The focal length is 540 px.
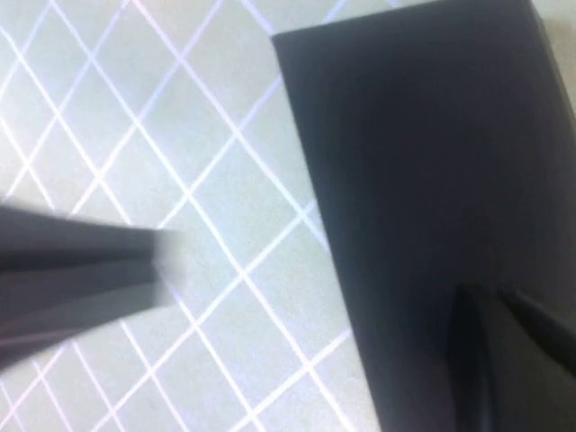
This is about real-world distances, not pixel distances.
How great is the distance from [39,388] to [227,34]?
0.23 meters

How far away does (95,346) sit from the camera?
0.960 feet

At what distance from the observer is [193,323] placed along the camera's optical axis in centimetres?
25.6

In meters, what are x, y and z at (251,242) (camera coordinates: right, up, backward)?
(-0.015, -0.006, -0.237)

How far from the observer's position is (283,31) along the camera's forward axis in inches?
8.78

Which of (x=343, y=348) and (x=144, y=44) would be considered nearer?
(x=343, y=348)

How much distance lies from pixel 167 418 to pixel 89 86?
174mm

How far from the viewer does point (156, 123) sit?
10.41 inches

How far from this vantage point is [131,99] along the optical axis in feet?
0.89

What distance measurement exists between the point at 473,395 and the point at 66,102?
0.28m

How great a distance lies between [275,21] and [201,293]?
12.4 centimetres

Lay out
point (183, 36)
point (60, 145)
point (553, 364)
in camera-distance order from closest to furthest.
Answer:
point (553, 364) < point (183, 36) < point (60, 145)

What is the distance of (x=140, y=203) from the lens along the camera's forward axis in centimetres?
27.0

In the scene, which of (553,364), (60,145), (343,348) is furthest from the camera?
(60,145)

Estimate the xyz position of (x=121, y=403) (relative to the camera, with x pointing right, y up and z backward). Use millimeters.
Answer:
(-84, -90, -280)

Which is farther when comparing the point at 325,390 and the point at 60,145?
the point at 60,145

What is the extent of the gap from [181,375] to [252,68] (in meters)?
0.14

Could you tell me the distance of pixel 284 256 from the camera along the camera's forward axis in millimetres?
230

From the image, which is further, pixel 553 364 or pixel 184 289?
pixel 184 289

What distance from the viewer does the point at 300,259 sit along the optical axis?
0.23m

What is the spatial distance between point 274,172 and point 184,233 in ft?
0.19

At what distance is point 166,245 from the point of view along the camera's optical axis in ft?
0.86

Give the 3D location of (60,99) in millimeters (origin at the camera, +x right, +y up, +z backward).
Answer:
(-123, 70, -300)
